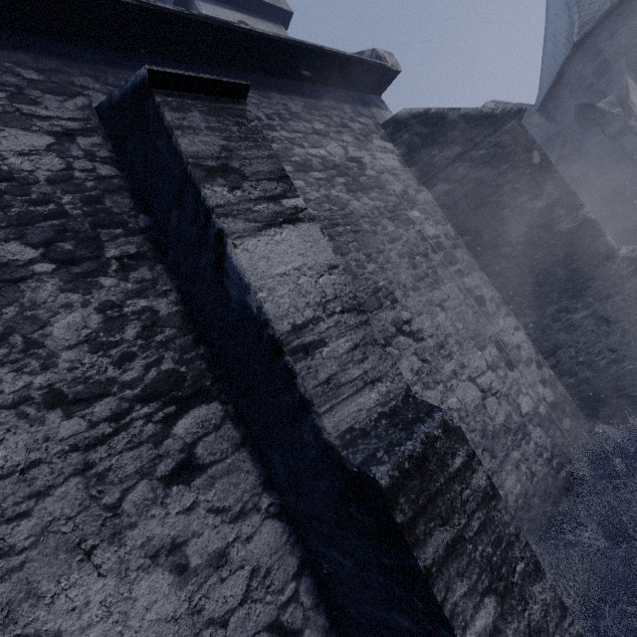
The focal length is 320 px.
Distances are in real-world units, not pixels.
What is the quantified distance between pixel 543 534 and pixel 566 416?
181 cm

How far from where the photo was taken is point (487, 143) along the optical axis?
4.93 meters

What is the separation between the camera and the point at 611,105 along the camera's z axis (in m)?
8.49

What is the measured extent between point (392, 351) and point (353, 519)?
6.65 feet

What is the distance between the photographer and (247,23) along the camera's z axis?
959 cm

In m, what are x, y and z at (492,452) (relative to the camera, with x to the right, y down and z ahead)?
(1.87, 1.44, 3.43)

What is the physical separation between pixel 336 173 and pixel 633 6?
35.0ft

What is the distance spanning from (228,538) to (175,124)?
2.57m

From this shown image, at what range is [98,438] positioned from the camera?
6.40 ft

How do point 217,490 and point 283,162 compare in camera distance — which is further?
point 283,162

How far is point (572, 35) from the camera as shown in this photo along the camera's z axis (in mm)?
9391

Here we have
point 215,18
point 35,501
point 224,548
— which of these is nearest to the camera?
point 35,501

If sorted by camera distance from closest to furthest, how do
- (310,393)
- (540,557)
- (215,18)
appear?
1. (310,393)
2. (540,557)
3. (215,18)

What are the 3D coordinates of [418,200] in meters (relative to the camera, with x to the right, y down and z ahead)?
(1.58, -1.86, 5.03)

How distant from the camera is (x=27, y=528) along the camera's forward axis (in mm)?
1663

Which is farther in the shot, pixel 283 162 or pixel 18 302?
pixel 283 162

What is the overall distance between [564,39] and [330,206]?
12.0 m

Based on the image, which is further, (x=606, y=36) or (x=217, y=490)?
(x=606, y=36)

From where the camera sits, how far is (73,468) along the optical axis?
1.84 meters

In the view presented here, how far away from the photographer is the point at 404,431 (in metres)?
1.57

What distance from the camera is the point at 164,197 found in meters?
2.28

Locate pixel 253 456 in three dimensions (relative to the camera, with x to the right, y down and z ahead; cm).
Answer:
(-47, 100, 231)

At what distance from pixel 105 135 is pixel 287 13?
11.4 metres
